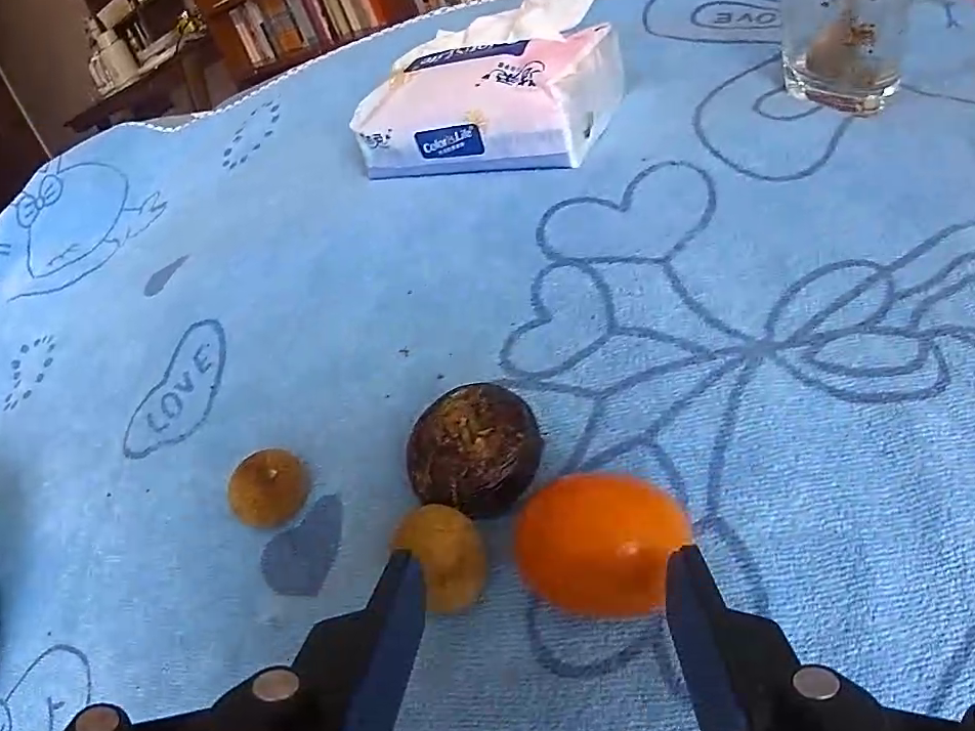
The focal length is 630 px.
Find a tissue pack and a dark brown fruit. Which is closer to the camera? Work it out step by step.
Tissue pack: at (479, 98), depth ~ 27.0 cm
Dark brown fruit: at (474, 444), depth ~ 17.0 cm
Depths: 17.0 < 27.0
Closer to the camera: dark brown fruit
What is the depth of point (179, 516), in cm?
21.3
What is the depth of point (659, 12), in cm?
37.6
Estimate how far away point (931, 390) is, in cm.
16.4
